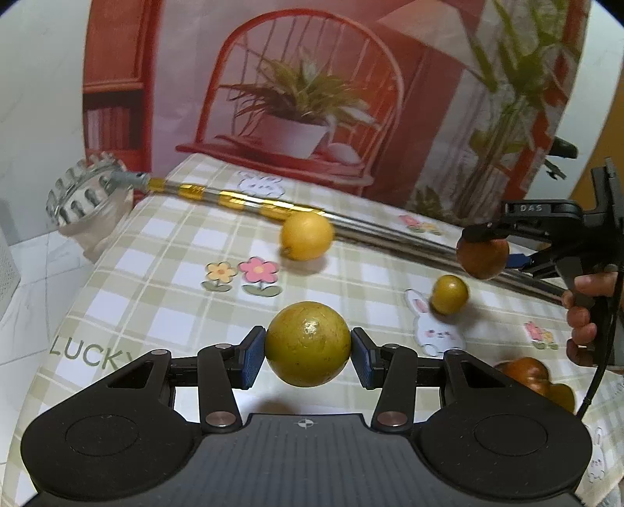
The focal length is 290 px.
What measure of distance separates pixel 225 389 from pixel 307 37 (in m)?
0.58

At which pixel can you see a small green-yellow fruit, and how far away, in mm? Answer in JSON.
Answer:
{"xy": [449, 295], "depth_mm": 281}

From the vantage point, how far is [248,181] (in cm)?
42.8

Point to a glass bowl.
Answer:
(84, 195)

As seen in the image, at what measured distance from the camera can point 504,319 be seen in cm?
32.9

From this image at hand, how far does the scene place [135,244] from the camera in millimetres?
267

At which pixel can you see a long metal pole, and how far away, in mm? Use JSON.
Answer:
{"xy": [242, 201], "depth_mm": 346}

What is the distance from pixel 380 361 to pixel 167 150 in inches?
24.56

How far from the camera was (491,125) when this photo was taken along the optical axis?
541 mm

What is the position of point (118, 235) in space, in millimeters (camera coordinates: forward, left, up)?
(271, 206, 31)

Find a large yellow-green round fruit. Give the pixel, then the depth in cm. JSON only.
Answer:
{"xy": [308, 344], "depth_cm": 12.3}

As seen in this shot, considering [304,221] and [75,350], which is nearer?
[75,350]

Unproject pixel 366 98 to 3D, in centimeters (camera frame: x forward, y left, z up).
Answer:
(51.5, -12.0, 33.4)

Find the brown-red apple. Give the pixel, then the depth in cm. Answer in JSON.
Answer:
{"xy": [483, 258], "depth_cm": 27.9}

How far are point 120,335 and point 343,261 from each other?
244mm

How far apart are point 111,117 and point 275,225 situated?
485mm

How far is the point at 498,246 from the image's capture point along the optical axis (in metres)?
0.27

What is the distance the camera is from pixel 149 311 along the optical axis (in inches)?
8.59

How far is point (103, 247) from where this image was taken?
1.121 ft

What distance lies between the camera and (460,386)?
0.228ft

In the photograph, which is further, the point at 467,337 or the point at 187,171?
the point at 187,171

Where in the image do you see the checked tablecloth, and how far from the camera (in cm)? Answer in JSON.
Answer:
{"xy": [164, 281], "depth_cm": 24.5}
